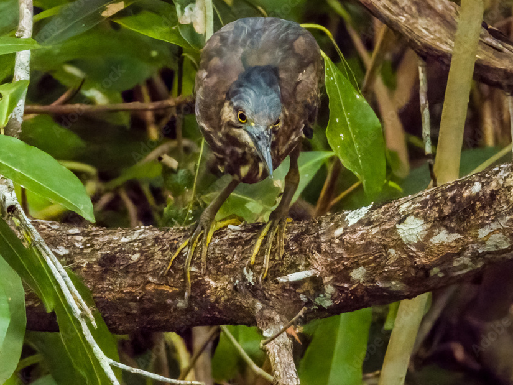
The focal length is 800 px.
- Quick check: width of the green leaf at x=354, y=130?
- Around 5.1 cm.
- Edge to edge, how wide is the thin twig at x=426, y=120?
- Around 0.7 cm.
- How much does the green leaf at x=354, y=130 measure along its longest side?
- Around 14.1 cm.
